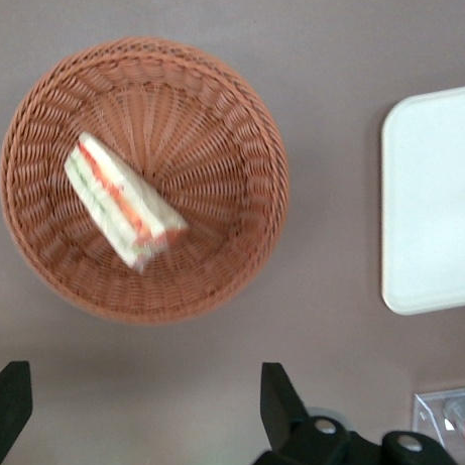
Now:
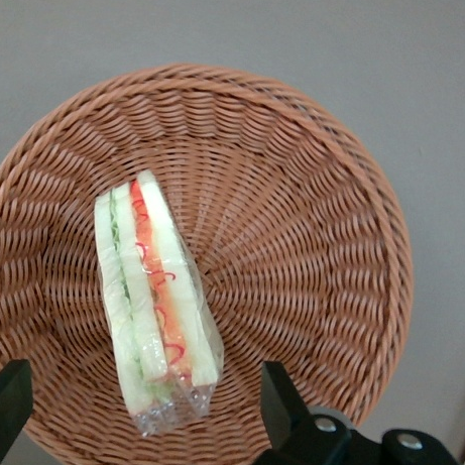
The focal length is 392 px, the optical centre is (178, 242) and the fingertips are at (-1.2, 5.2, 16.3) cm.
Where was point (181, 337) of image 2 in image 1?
[137, 217]
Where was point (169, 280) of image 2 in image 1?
[121, 191]
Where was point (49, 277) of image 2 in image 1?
[65, 225]
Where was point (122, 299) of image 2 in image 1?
[101, 213]
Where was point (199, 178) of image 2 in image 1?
[117, 118]
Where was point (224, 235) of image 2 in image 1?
[151, 147]
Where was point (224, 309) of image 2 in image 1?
[175, 191]
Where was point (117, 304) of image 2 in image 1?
[100, 217]
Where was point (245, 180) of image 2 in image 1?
[146, 105]
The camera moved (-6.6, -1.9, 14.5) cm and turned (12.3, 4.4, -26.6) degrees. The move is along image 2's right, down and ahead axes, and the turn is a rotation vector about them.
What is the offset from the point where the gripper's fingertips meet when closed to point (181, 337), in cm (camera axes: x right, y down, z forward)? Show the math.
Same point in image 1: (137, 217)
Lens distortion: small
With the camera's turn undone = (137, 217) rotated by (-12.3, -4.4, 26.6) degrees = (103, 276)
Parallax in x = 103 - 181 = -78 px
Pixels from centre = 103 - 178 = -75 px
Depth = (focal length * move right - pixels from centre * move ahead) / parallax = (392 * (-6.6) - (-75) * 14.5) / (-78) = (-2587.2 - (-1087.5)) / (-78) = -1499.7 / (-78) = 19.2 cm
Right of the camera = (x - centre x) * depth / focal length = (181 - 178) * 19.2 / 392 = 0.1 cm
Down from the camera = (y - centre y) * depth / focal length = (337 - 242) * 19.2 / 392 = 4.7 cm
From the fingertips = (right, down, depth) - fingertips = (0.1, 4.7, 19.2) - (-1.2, 5.2, 16.3) = (1.3, -0.5, 2.9) cm
Is that point where the fingertips would close? no
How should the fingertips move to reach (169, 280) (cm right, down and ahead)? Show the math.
Same point in image 1: (121, 191)
Lens distortion: small
With the camera's turn undone = (121, 191) rotated by (-12.3, -4.4, 26.6) degrees = (102, 245)
Parallax in x = 102 - 169 = -67 px
Pixels from centre = 102 - 178 = -76 px
Depth = (focal length * move right - pixels from centre * move ahead) / parallax = (392 * (-6.6) - (-76) * 14.5) / (-67) = (-2587.2 - (-1102)) / (-67) = -1485.2 / (-67) = 22.2 cm
Right of the camera = (x - centre x) * depth / focal length = (169 - 178) * 22.2 / 392 = -0.5 cm
Down from the camera = (y - centre y) * depth / focal length = (280 - 242) * 22.2 / 392 = 2.2 cm
From the fingertips = (right, down, depth) - fingertips = (-0.5, 2.2, 22.2) - (-1.2, 5.2, 16.3) = (0.7, -3.0, 5.9) cm
Is that point where the fingertips would close? no
